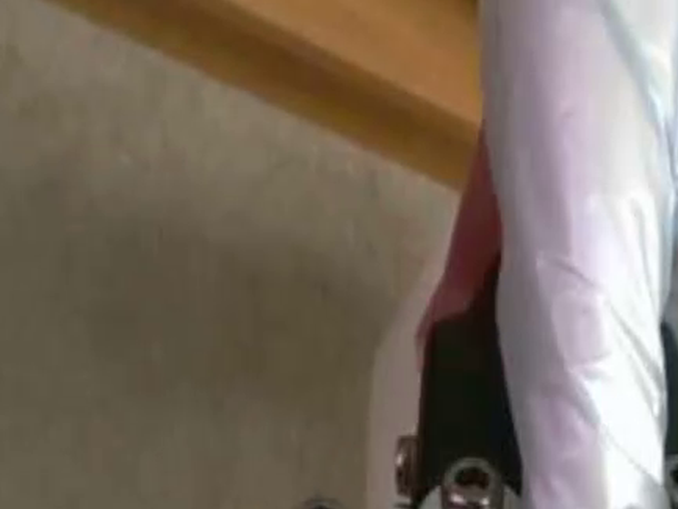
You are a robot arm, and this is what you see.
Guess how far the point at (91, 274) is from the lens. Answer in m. 0.430 m
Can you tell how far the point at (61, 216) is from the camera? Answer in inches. 17.2 in
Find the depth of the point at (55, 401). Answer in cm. 40.3 cm
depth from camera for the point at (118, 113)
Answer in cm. 46.5 cm
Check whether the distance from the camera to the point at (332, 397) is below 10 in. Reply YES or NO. NO
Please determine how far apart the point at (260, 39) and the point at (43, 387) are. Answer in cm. 18.3 cm
